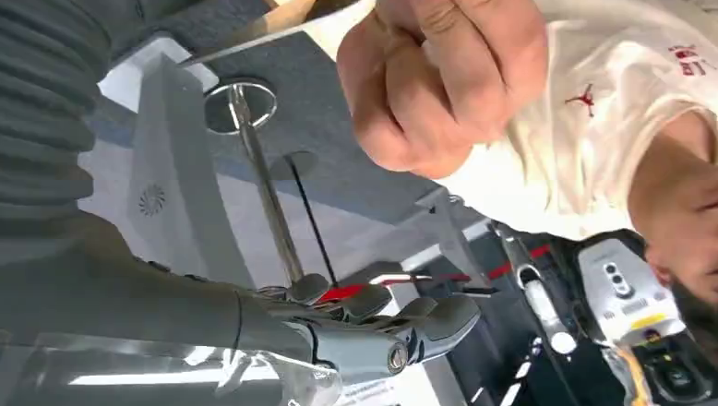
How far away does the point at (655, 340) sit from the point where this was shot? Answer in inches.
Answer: 56.9 in.
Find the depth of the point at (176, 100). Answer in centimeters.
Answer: 131.3 cm.
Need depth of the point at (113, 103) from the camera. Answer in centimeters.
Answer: 145.6 cm.
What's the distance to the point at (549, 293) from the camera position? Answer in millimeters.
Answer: 1676 mm.
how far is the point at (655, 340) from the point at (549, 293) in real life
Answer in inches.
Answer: 15.2 in.
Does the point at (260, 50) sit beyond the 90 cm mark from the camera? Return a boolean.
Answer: True
